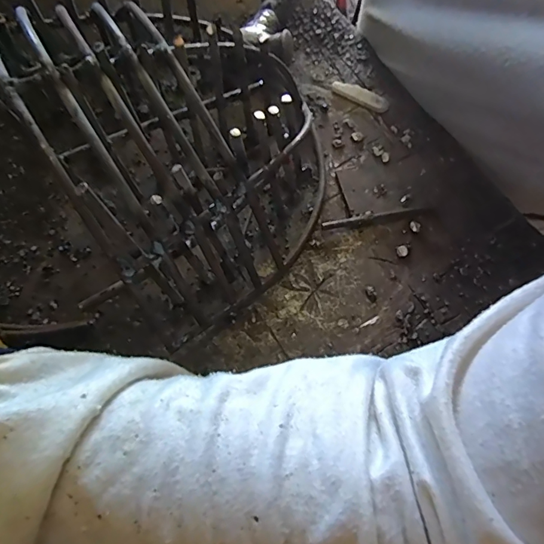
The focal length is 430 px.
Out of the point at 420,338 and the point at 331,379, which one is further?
the point at 420,338

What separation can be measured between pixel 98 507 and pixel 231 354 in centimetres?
14.0

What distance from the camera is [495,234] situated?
0.303 meters

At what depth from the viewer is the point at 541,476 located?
11.8cm

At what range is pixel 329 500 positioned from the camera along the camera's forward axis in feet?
0.448

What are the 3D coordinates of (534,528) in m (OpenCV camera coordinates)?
(0.073, 0.071, 0.119)

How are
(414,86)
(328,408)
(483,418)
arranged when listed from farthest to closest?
(414,86) > (328,408) > (483,418)

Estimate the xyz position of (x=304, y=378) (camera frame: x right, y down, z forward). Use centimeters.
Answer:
(1.4, 4.5, 18.1)

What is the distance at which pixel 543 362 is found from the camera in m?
0.126

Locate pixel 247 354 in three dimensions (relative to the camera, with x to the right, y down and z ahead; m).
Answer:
(-0.016, 0.052, 0.273)

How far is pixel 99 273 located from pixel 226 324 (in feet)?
0.312

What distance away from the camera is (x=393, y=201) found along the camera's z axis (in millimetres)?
314

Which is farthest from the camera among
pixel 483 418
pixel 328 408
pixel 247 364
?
pixel 247 364

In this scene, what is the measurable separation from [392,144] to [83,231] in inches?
9.41

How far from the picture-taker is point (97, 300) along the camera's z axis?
248mm

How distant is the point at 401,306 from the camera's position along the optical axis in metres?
0.284

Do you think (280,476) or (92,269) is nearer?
(280,476)

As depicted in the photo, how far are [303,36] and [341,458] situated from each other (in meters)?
0.351

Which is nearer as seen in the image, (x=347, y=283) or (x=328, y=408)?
(x=328, y=408)

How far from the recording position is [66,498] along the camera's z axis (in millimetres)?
139

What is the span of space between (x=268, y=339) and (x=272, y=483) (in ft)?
0.456

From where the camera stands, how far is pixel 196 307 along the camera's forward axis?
0.285 metres

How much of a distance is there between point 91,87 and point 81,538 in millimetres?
319
